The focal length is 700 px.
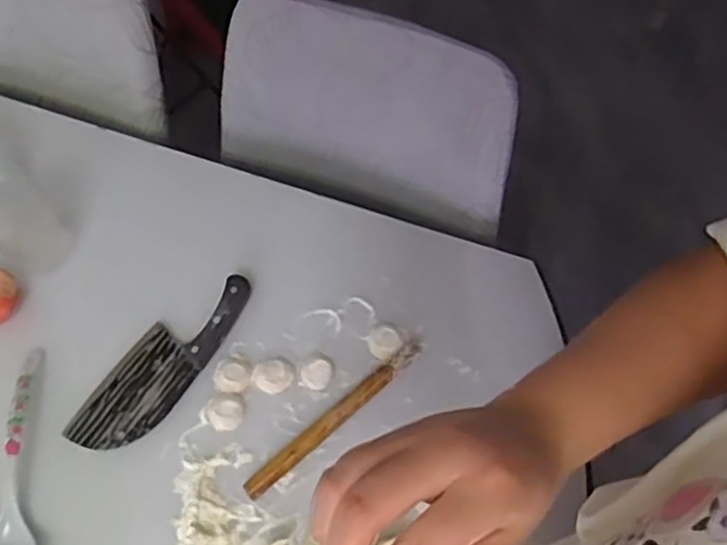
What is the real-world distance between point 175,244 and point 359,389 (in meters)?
0.317

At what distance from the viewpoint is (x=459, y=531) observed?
0.274m

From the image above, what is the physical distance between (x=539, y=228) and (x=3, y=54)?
4.896 feet

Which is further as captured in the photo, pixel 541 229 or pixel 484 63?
pixel 541 229

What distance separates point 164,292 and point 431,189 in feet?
1.184

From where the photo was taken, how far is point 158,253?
899 mm

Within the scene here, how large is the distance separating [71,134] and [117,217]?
140mm

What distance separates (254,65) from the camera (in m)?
0.892

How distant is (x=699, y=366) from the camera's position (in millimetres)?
377

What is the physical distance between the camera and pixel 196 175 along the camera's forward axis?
91.8 cm

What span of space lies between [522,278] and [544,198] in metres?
1.349

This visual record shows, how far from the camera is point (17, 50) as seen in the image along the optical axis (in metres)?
1.069

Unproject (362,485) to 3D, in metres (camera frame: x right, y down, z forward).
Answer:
(0.000, 0.087, 0.284)

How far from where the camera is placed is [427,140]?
859 millimetres

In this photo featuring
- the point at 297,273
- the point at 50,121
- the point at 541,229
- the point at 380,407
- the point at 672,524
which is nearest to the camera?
the point at 672,524

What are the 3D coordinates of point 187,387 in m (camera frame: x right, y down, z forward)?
(-0.196, 0.129, 0.791)

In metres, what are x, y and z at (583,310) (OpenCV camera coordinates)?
(0.669, 0.115, 2.083)

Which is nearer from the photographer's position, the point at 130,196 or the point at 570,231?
the point at 130,196

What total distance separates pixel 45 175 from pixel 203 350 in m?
0.340

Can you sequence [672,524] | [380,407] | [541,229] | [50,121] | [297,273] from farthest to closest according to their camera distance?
[541,229]
[50,121]
[297,273]
[380,407]
[672,524]

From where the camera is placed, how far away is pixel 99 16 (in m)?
0.968

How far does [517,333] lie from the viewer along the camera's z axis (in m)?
0.799

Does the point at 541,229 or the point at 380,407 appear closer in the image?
the point at 380,407
